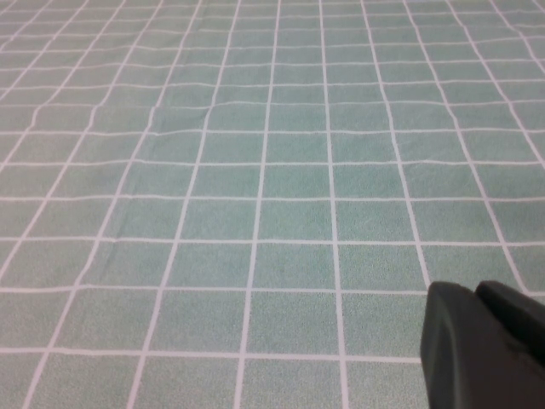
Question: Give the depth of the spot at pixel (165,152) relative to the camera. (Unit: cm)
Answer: The depth is 36.6 cm.

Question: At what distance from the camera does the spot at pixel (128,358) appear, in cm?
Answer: Its depth is about 24.3 cm.

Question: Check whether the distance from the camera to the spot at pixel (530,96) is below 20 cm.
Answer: nope

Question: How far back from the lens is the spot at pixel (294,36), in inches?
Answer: It's about 19.7 in away.

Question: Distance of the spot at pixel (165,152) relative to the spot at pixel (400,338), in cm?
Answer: Approximately 20.9 cm.

